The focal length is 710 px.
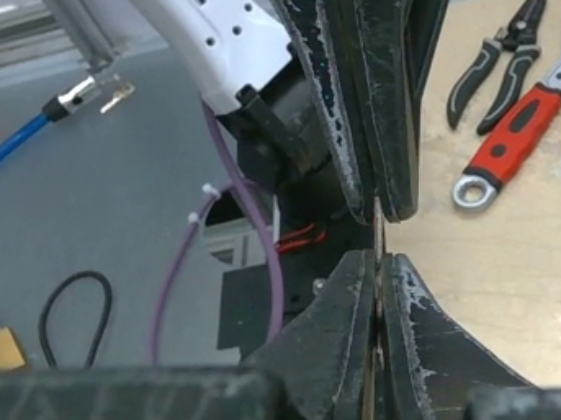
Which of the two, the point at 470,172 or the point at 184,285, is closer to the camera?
the point at 470,172

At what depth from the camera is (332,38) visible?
130mm

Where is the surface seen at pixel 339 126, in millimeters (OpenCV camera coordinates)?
(12, -17, 140)

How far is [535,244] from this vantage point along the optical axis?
0.49m

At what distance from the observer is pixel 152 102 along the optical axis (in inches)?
28.85

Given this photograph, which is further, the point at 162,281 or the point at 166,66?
the point at 166,66

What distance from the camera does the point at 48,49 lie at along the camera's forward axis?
2.827 feet

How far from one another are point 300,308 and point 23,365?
21.5 cm

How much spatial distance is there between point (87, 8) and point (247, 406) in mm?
798

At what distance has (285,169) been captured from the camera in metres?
0.48

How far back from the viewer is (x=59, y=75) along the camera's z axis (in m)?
0.81

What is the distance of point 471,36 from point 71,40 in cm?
47.0

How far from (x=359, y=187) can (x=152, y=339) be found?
1.455 ft

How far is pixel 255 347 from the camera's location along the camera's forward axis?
20.56 inches

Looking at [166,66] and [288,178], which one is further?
[166,66]

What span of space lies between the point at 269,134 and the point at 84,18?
1.309 feet

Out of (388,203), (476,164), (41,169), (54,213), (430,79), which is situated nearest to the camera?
(388,203)

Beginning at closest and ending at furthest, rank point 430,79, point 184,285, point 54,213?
1. point 184,285
2. point 430,79
3. point 54,213

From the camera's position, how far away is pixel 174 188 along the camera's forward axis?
25.52 inches

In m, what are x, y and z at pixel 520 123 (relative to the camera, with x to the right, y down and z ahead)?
(0.191, -0.068, 0.542)

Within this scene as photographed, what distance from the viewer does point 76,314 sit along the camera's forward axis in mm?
600

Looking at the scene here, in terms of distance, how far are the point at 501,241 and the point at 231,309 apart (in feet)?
0.68

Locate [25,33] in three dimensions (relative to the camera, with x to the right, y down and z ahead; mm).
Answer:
(-336, -237, 988)
